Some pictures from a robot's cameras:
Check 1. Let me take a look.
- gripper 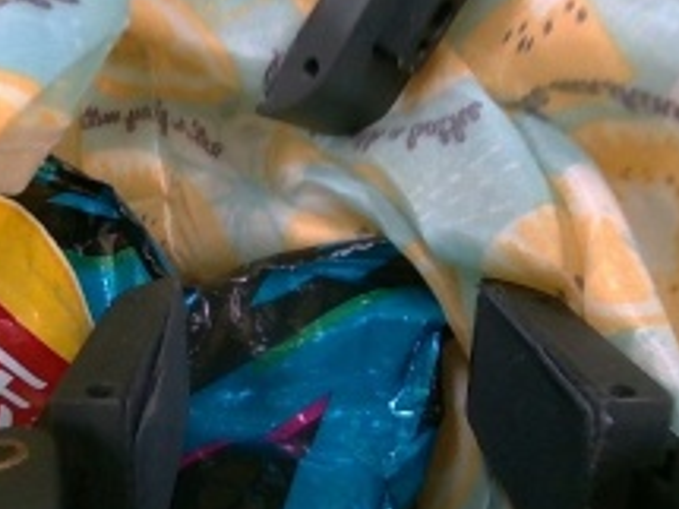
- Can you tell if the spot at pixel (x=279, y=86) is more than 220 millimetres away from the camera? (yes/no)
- No
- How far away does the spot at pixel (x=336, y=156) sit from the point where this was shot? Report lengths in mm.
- Around 126 millimetres
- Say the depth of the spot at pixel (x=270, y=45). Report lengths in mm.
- Around 125 millimetres
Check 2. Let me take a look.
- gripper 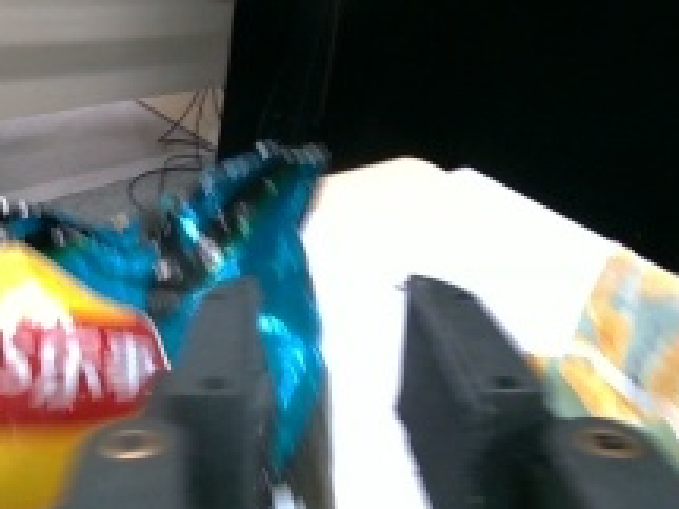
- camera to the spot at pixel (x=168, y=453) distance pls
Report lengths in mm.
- Around 65 millimetres
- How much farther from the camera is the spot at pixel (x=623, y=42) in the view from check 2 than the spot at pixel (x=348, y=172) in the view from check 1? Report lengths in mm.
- 1164 millimetres
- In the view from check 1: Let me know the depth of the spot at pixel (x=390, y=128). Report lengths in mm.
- Around 115 millimetres
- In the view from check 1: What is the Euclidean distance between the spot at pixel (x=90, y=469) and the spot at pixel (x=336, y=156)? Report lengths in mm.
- Around 75 millimetres
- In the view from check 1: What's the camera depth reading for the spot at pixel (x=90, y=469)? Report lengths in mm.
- Around 67 millimetres
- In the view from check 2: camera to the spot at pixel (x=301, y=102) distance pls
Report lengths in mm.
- Around 1543 millimetres
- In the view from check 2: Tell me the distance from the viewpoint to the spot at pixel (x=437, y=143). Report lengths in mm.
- Around 1562 millimetres
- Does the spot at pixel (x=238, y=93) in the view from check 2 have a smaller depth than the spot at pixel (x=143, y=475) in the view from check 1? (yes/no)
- No
